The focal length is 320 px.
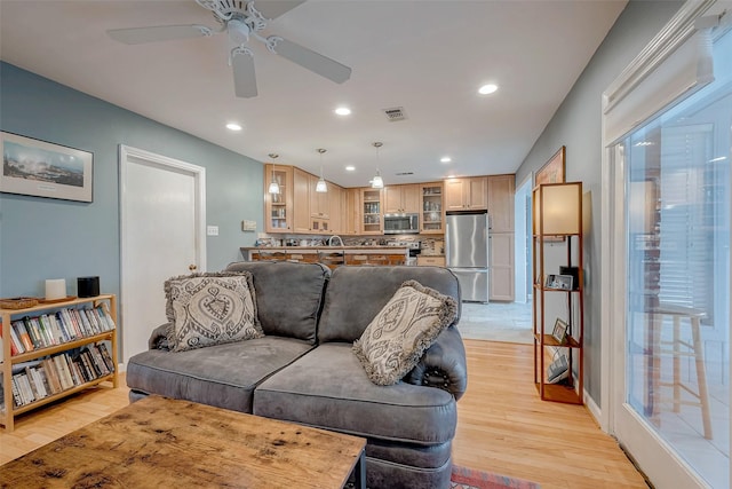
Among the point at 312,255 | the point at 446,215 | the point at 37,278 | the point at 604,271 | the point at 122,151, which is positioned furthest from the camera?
the point at 446,215

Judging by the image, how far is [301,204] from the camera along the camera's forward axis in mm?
5230

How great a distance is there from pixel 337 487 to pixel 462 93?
107 inches

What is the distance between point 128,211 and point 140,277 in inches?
25.2

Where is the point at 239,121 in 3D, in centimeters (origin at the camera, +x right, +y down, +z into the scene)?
(-126, -122, 323)

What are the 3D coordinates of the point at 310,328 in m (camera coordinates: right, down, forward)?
(-0.36, 0.54, 2.11)

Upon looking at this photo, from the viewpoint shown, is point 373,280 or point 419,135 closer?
point 373,280

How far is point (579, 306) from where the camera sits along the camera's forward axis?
7.70ft

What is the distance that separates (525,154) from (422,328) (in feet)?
12.9

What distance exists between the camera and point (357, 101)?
2791mm

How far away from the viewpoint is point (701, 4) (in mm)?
1118

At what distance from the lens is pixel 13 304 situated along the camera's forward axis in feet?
6.63

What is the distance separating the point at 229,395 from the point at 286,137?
2937mm

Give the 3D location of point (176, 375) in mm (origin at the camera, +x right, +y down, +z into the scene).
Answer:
(-969, 667, 1662)

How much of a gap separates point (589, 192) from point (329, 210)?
4573 millimetres

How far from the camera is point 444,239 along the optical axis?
620 cm

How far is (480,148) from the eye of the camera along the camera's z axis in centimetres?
423

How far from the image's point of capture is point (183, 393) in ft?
5.36

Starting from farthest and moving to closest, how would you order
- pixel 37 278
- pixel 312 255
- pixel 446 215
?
pixel 446 215, pixel 312 255, pixel 37 278

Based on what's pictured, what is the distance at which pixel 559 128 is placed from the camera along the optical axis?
289cm

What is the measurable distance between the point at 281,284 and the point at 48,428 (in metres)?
1.67

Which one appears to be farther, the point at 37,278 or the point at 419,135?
the point at 419,135

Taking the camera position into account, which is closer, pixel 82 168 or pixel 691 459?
pixel 691 459
